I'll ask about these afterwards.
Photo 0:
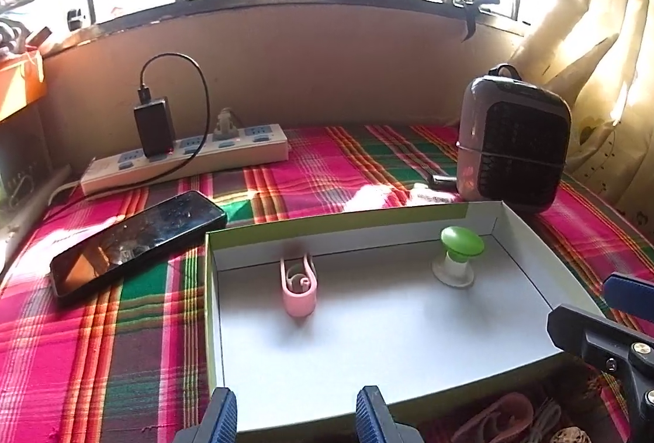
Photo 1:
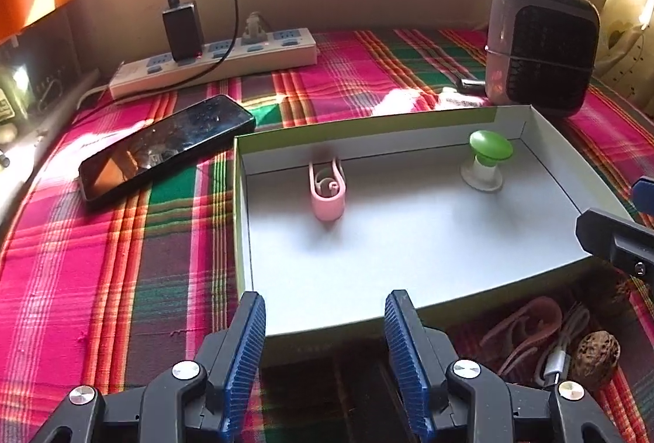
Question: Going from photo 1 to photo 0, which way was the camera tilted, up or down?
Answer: Up

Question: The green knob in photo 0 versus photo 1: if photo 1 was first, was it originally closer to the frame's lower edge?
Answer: No

